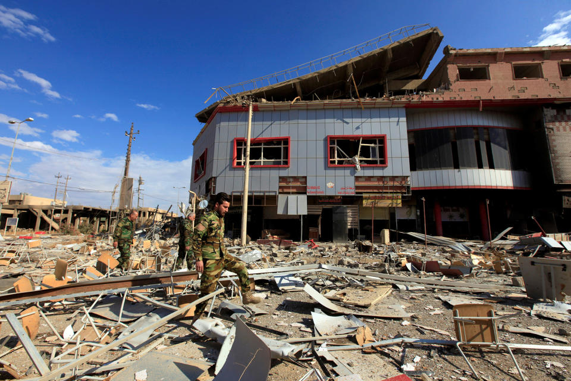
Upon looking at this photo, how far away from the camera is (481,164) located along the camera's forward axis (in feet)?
50.3

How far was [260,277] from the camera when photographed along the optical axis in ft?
17.7

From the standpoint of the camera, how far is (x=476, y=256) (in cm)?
936

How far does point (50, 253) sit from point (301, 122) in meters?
14.2

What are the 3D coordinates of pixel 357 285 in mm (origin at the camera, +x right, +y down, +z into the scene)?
(1548, 2049, 5496)

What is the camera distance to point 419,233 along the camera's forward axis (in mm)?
15219

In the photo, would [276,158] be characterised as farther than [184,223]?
Yes

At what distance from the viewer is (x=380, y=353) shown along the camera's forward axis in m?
2.86

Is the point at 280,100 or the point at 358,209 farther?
the point at 280,100

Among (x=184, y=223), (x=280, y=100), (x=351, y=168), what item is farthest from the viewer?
(x=280, y=100)

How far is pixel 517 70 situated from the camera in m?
17.1

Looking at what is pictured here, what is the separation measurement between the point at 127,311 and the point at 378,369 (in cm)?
361

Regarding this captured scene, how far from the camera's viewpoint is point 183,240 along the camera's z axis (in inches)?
264

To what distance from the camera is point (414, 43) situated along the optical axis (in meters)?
18.0

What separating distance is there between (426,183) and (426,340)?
574 inches

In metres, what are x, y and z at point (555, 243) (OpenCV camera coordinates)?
(8.42, 1.64, 7.93)

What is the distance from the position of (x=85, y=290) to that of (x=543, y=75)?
968 inches

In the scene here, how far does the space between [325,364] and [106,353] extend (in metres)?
2.42

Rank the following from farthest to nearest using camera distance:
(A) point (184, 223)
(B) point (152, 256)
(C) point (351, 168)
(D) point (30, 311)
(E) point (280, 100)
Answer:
(E) point (280, 100) → (C) point (351, 168) → (B) point (152, 256) → (A) point (184, 223) → (D) point (30, 311)

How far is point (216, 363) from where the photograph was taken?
236 cm

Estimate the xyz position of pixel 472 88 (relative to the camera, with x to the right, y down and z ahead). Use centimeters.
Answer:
(1180, -643, 1605)

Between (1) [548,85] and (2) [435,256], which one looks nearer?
(2) [435,256]

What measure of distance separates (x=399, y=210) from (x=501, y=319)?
43.0 feet
